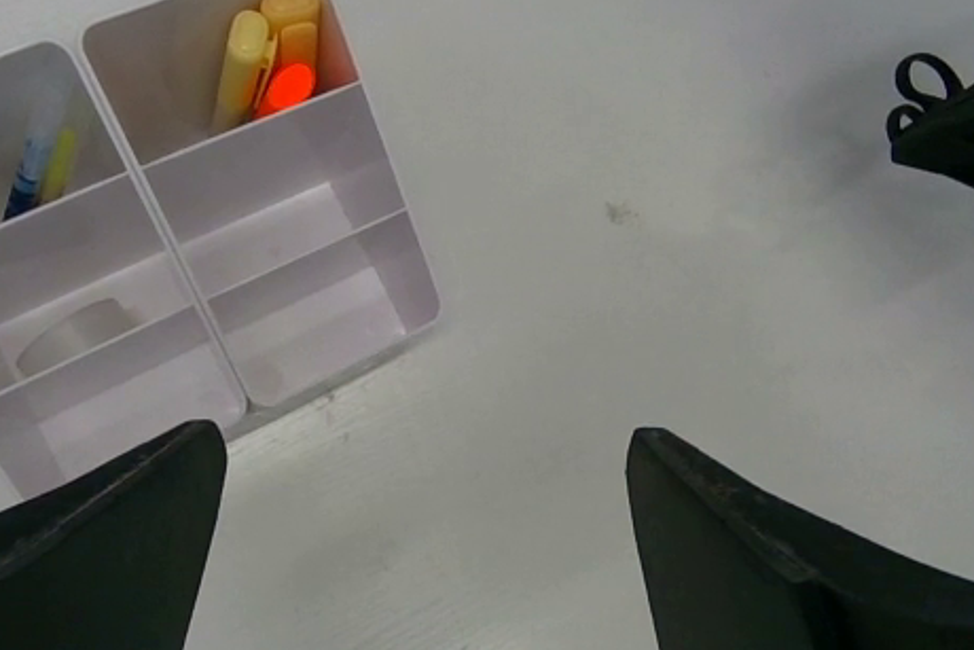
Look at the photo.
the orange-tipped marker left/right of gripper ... left
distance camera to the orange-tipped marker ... 33.3 cm
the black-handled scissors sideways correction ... right: 23.8 cm
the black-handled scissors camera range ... 42.2 cm
